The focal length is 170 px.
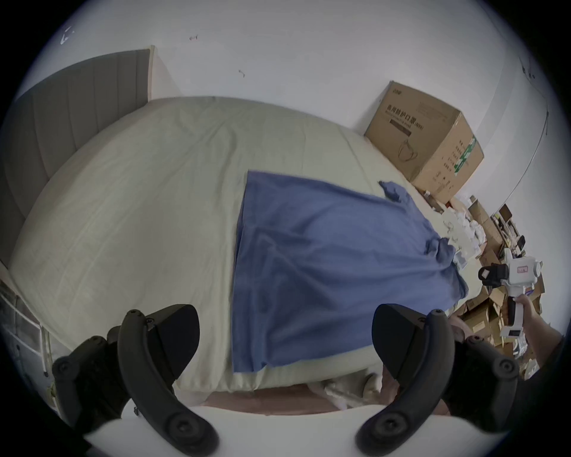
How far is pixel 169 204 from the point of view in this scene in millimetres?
231

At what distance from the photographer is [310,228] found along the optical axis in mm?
284

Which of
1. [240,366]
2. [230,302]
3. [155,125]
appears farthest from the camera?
[155,125]

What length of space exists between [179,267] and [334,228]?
257mm

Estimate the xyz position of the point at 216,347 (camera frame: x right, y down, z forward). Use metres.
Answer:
(-0.075, 0.128, 0.143)

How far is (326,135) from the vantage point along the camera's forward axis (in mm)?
679

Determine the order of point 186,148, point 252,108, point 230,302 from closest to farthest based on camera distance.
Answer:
point 230,302
point 186,148
point 252,108

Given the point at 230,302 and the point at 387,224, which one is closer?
the point at 230,302

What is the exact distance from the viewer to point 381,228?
1.135 feet

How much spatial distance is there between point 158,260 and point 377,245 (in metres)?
0.371

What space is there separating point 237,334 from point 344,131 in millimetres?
1097

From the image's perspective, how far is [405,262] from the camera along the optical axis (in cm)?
29.8

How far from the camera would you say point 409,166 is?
708 millimetres

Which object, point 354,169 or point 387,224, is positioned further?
point 354,169

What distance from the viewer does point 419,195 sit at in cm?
64.4

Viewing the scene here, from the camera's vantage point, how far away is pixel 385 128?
0.853 metres

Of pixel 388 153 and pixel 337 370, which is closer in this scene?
pixel 337 370

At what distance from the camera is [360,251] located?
281 mm

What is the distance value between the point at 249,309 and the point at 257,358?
0.194 ft

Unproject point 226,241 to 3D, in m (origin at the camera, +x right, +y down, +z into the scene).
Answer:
(-0.083, 0.017, 0.227)

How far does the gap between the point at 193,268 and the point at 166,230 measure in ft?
0.248

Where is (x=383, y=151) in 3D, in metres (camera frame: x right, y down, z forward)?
(0.620, -0.495, 0.892)

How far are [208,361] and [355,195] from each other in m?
0.430
